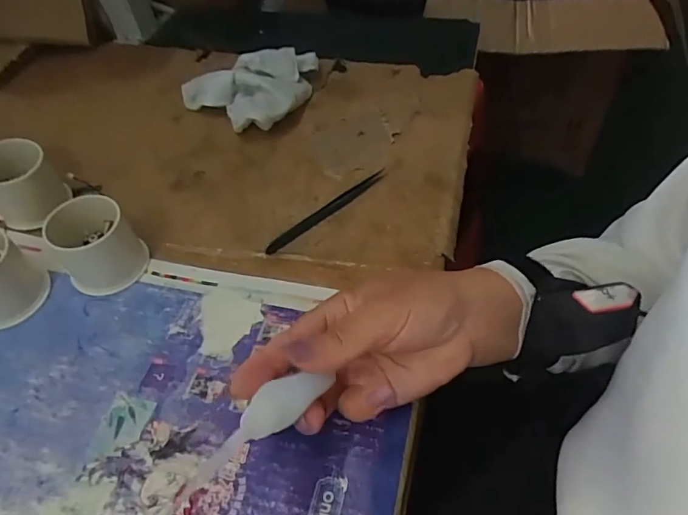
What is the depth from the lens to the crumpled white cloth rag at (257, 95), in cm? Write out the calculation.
Edges: (195, 110), (313, 52)
Real size parallel to the image plane ≈ 12.8 cm
Size in pixels = √((313 − 195)² + (110 − 52)²) = 131 px
Focal length ≈ 490 px
Distance from the camera = focal length × real size ÷ size in pixels = 490 × 12.8 ÷ 131 = 47.9 cm
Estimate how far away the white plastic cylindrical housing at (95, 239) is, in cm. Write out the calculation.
Edges: (65, 202), (125, 288)
Real size parallel to the image plane ≈ 7.7 cm
Size in pixels = √((125 − 65)² + (288 − 202)²) = 105 px
Distance from the camera = focal length × real size ÷ size in pixels = 490 × 7.7 ÷ 105 = 35.9 cm
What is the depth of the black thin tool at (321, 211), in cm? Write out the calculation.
Edges: (265, 252), (384, 172)
Real size parallel to the image plane ≈ 11.4 cm
Size in pixels = √((384 − 265)² + (252 − 172)²) = 143 px
Distance from the camera = focal length × real size ÷ size in pixels = 490 × 11.4 ÷ 143 = 39.1 cm
